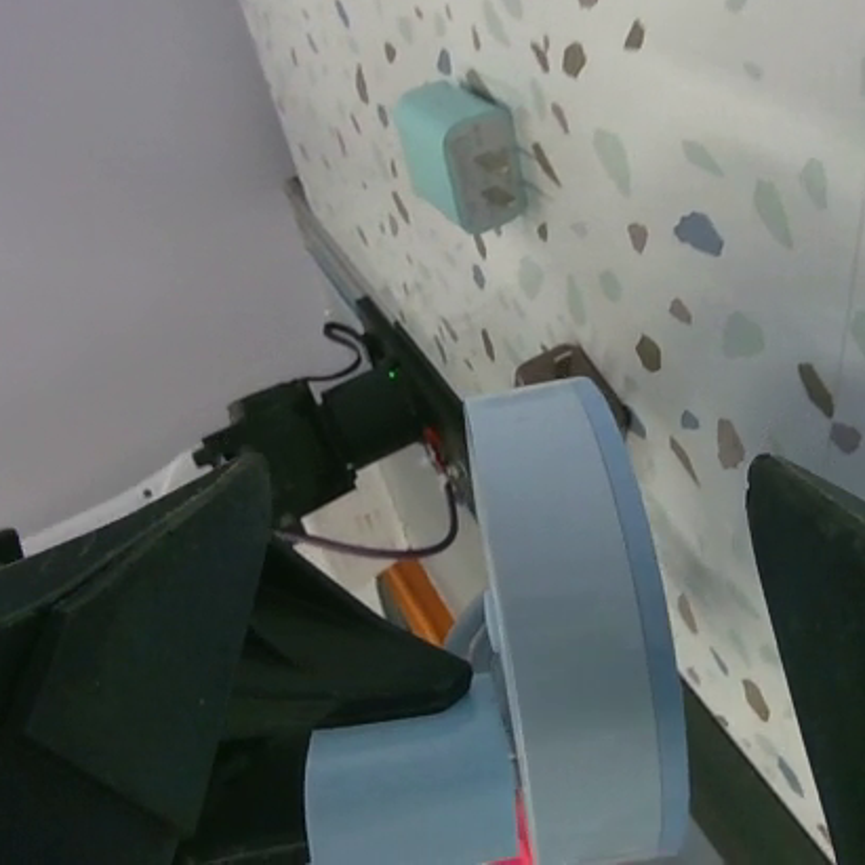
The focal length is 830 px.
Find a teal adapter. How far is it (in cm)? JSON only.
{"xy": [459, 137], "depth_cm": 26.9}
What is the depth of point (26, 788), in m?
0.075
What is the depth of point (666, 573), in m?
0.330
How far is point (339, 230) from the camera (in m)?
0.652
